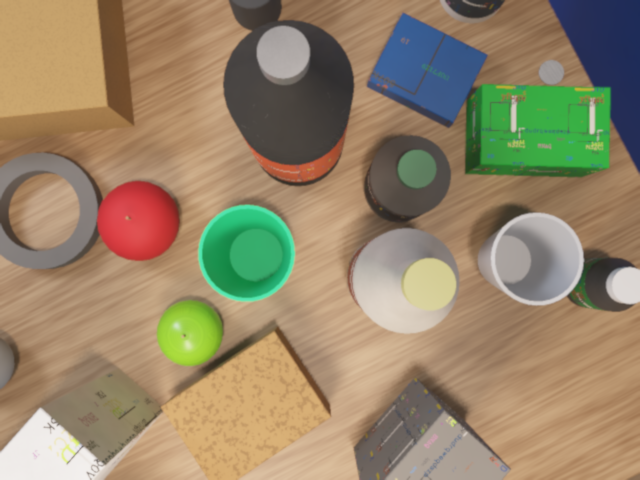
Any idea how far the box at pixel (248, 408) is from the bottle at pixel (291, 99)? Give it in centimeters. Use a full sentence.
distance from the box at pixel (248, 408) to the bottle at pixel (291, 99) is roughly 31.7 cm
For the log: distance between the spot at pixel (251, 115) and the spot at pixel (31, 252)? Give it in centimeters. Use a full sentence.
Going straight from the spot at pixel (251, 115) to the spot at pixel (31, 252) covers 33.1 cm.
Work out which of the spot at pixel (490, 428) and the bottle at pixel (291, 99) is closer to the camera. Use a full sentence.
Of the bottle at pixel (291, 99) and the spot at pixel (490, 428), the one nearer the lens is the bottle at pixel (291, 99).
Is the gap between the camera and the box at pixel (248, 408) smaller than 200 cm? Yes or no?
yes
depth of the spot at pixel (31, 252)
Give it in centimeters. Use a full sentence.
In camera coordinates, the spot at pixel (31, 252) has a depth of 72.0 cm.
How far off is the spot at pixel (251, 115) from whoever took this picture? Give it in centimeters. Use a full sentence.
Seen from the camera, the spot at pixel (251, 115) lies at a depth of 49.6 cm.
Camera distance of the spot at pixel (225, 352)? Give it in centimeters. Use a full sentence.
In camera coordinates, the spot at pixel (225, 352) has a depth of 74.1 cm.
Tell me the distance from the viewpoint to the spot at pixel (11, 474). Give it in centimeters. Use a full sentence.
The camera sees the spot at pixel (11, 474) at a depth of 52.9 cm.
